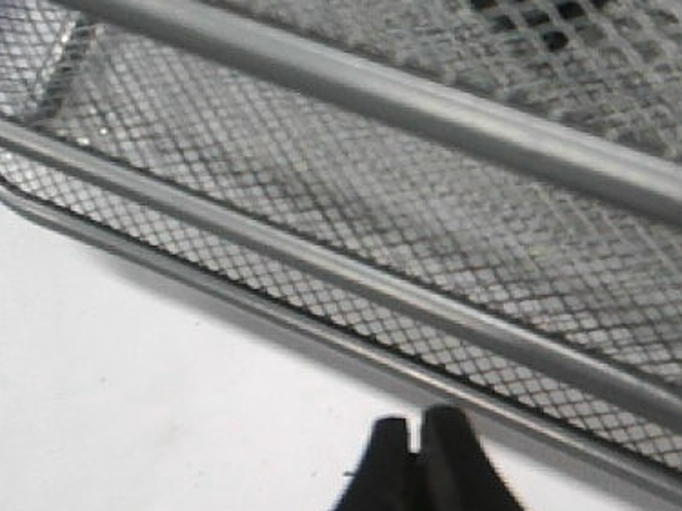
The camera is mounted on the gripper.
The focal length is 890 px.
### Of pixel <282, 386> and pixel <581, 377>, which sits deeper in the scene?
pixel <282, 386>

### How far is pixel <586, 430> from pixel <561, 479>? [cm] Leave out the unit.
3.2

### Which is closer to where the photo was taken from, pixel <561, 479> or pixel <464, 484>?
pixel <464, 484>

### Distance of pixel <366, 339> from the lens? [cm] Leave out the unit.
21.2

